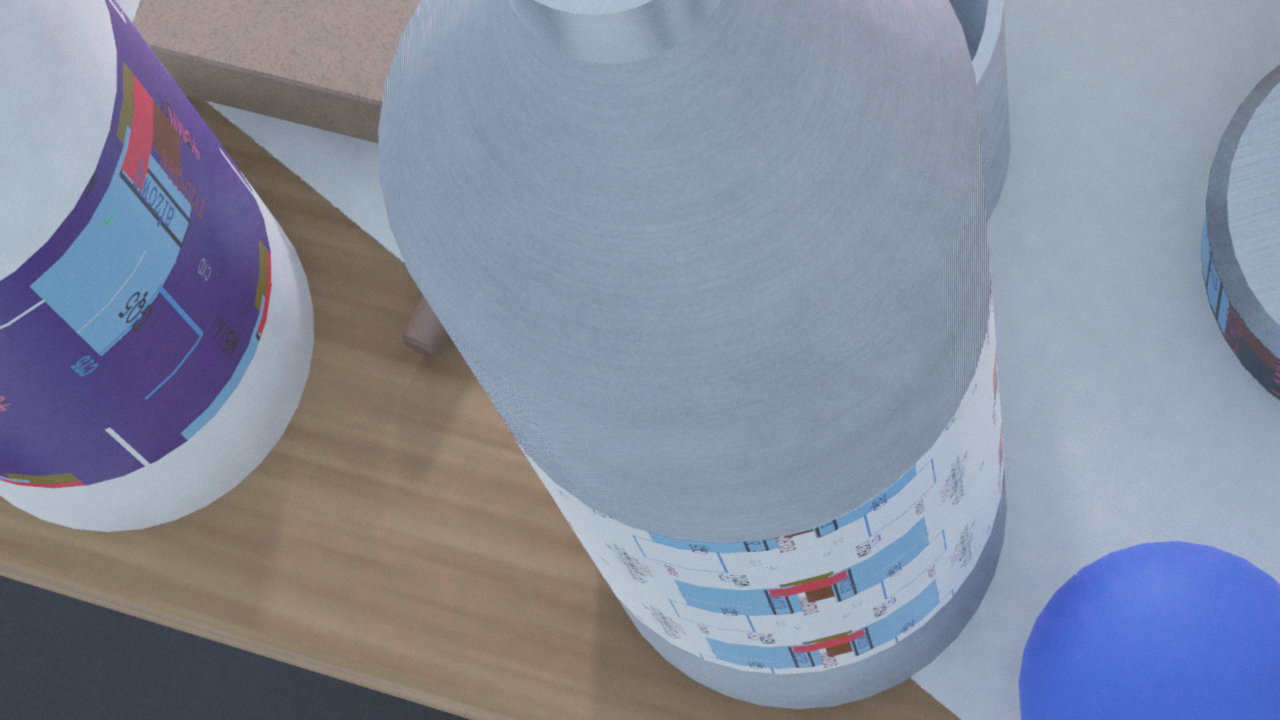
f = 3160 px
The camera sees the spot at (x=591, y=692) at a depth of 0.676 m.
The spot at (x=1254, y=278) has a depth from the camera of 0.645 m.
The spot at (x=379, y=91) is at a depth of 0.687 m.
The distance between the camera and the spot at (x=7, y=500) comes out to 0.700 m.
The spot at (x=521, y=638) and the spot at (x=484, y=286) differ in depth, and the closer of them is the spot at (x=484, y=286).
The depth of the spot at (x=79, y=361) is 0.598 m.
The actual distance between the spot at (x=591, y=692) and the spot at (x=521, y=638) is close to 0.020 m.
